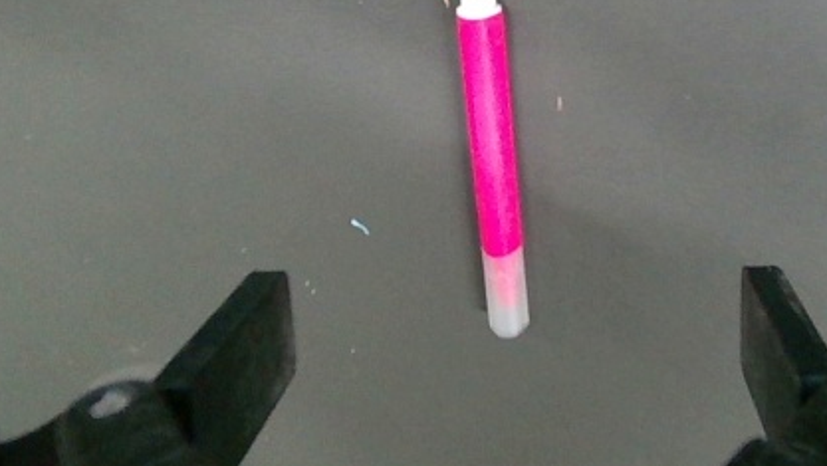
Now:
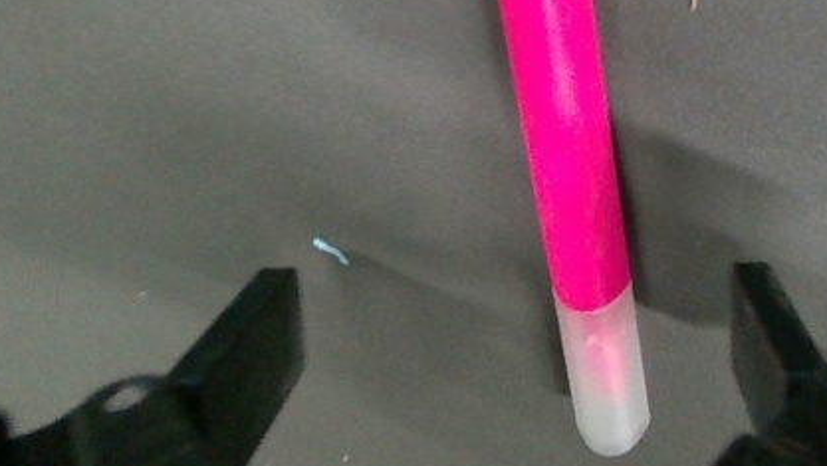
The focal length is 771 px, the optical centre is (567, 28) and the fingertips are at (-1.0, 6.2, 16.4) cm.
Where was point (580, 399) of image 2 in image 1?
[492, 308]
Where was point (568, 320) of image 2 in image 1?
[488, 263]
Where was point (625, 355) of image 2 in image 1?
[517, 281]
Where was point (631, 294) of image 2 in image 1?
[523, 245]
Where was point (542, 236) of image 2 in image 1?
[478, 220]
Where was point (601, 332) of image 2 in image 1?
[506, 269]
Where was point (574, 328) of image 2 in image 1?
[491, 267]
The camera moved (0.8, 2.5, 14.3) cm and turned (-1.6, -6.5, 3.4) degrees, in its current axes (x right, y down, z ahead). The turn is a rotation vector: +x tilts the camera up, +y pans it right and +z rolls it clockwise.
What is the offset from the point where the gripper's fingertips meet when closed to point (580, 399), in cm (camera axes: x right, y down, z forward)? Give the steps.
Same point in image 1: (492, 308)
Lens distortion: small
Without the rotation = (492, 308) rotated by (1.6, 6.5, -3.4) degrees = (596, 284)
Disparity in y = 284 − 399 = -115 px
Pixels from centre = 284 − 28 = 256 px
Depth = (focal length × move down − pixels from centre × move ahead) ÷ disparity = (771 × 2.5 − 256 × 14.3) ÷ (-115) = (1927.5 − 3660.8) ÷ (-115) = -1733.3 ÷ (-115) = 15.1 cm
Right of the camera = (x − centre x) × depth ÷ focal length = (580 − 567) × 15.1 ÷ 771 = 0.3 cm
Down from the camera = (y − centre y) × depth ÷ focal length = (399 − 28) × 15.1 ÷ 771 = 7.3 cm
From the fingertips = (right, down, depth) − fingertips = (0.3, 7.3, 15.1) − (-1.0, 6.2, 16.4) = (1.3, 1.1, -1.3) cm
Between the fingers? yes
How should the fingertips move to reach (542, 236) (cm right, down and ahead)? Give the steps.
Same point in image 1: (478, 220)
Lens distortion: small
Without the rotation = (478, 220) rotated by (1.6, 6.5, -3.4) degrees = (577, 199)
Disparity in y = 199 − 236 = -37 px
Pixels from centre = 199 − 28 = 171 px
Depth = (focal length × move down − pixels from centre × move ahead) ÷ disparity = (771 × 2.5 − 171 × 14.3) ÷ (-37) = (1927.5 − 2445.3) ÷ (-37) = -517.8 ÷ (-37) = 14.0 cm
Right of the camera = (x − centre x) × depth ÷ focal length = (542 − 567) × 14.0 ÷ 771 = -0.5 cm
Down from the camera = (y − centre y) × depth ÷ focal length = (236 − 28) × 14.0 ÷ 771 = 3.8 cm
From the fingertips = (right, down, depth) − fingertips = (-0.5, 3.8, 14.0) − (-1.0, 6.2, 16.4) = (0.5, -2.4, -2.4) cm
Between the fingers? no
